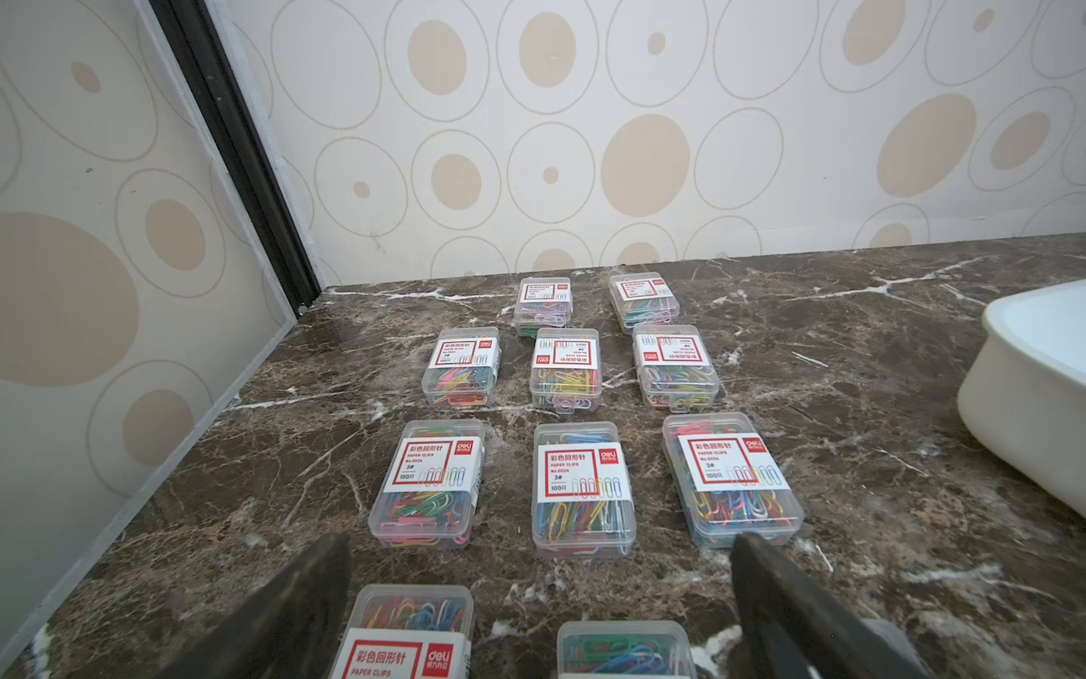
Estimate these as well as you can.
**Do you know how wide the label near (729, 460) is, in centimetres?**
approx. 3.2 cm

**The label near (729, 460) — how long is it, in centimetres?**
approx. 4.6 cm

